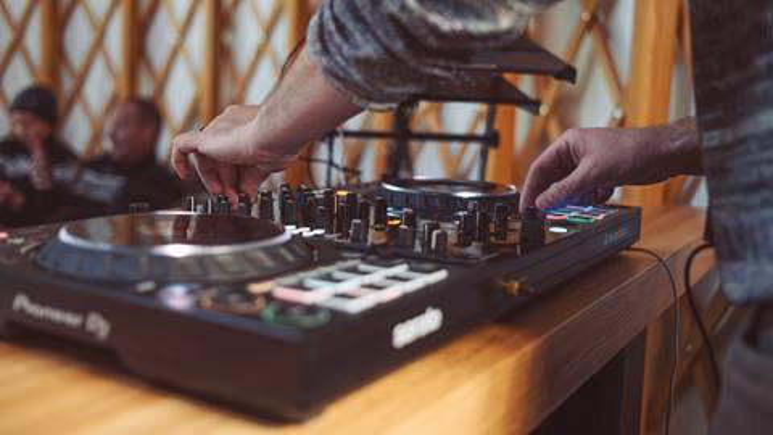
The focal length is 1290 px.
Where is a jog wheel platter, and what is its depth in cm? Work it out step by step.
Location: (174, 248)
Opposite edges: (42, 248), (310, 248)
Apparent size = 310 - 42 = 268 px
Physical size ≈ 16.9 cm
Depth = focal length * physical size / apparent size = 1290 * 16.9 / 268 = 81.3 cm
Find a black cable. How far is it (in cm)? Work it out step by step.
Location: (698, 314)
Opposite edges: (690, 253), (717, 387)
Apparent size = sqrt((717 - 690)^2 + (387 - 253)^2) = 137 px
Physical size ≈ 11.0 cm
Depth = focal length * physical size / apparent size = 1290 * 11.0 / 137 = 103.6 cm
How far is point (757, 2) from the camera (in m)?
0.738
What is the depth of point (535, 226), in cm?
97.4
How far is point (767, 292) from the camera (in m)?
0.742
